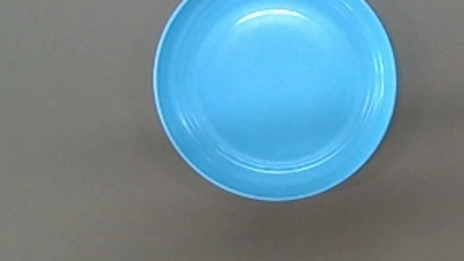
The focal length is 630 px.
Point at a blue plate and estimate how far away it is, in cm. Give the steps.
Position in the image: (276, 66)
Edge pixels: (153, 81), (395, 81)
Apparent span = 395 − 153 = 242 px
Actual span ≈ 19.6 cm
Distance from the camera = focal length × actual span ÷ apparent span = 630 × 19.6 ÷ 242 = 51.0 cm
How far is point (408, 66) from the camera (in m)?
0.530
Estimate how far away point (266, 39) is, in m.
0.519
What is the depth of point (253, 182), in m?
0.527
